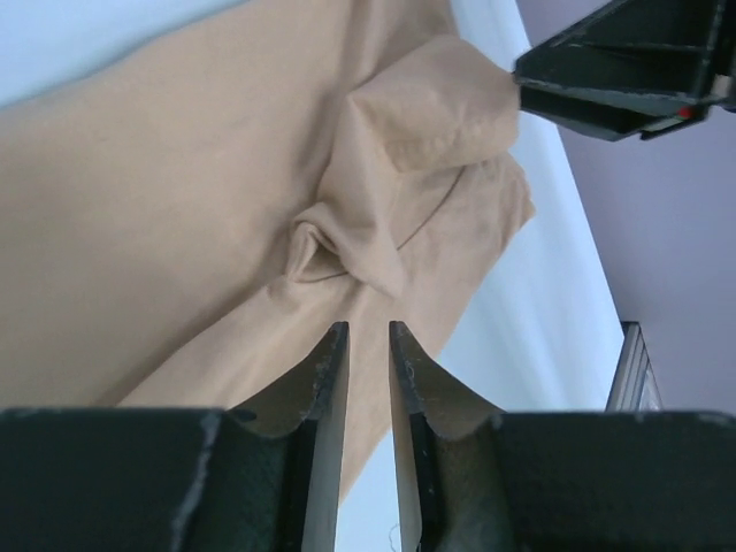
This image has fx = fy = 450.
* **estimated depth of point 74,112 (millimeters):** 145
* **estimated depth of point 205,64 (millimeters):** 184
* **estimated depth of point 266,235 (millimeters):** 198
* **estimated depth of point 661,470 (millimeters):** 32
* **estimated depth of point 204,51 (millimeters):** 184
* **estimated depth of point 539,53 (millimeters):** 235
